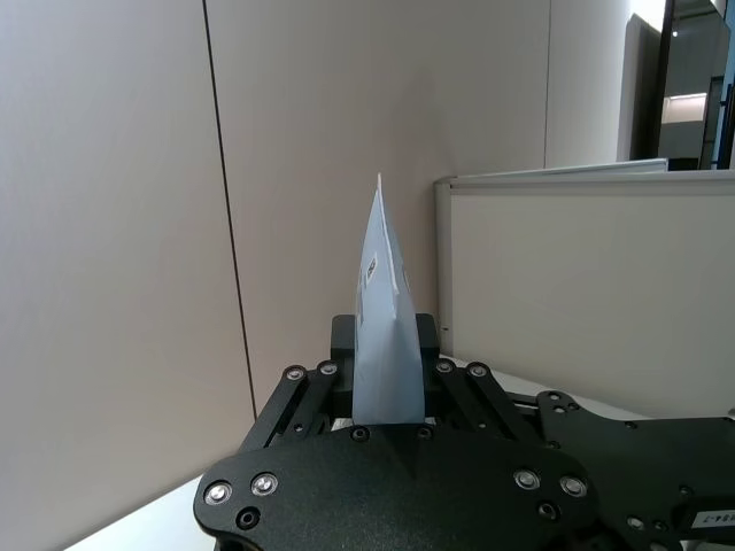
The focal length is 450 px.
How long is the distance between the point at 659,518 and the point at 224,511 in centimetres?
14.2

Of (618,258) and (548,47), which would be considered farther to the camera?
(548,47)

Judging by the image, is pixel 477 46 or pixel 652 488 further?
pixel 477 46

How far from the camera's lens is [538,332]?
30.89 inches

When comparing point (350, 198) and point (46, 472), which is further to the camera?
point (350, 198)

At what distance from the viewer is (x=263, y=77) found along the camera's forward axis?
0.564 m

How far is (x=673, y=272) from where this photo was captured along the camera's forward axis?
618 mm

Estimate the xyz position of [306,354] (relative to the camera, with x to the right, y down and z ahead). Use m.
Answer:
(-0.099, 0.127, 0.745)

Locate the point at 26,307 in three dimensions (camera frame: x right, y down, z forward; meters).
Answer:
(-0.333, 0.030, 0.439)

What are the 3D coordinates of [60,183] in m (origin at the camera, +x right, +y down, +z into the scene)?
(-0.303, -0.093, 0.443)

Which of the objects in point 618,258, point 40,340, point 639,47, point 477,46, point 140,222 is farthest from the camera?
point 639,47

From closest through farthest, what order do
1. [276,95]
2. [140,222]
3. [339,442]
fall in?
1. [339,442]
2. [140,222]
3. [276,95]

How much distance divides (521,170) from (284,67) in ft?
2.273

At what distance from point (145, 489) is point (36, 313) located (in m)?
0.268

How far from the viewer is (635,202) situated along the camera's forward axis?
62.7cm

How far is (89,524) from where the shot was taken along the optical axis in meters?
0.518

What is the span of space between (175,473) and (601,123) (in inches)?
57.85

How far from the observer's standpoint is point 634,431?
189 millimetres

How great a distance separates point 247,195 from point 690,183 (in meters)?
0.574

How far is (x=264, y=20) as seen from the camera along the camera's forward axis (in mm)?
548

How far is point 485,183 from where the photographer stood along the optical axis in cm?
77.9

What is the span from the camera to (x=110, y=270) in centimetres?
49.7

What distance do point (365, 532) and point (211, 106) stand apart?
535 mm
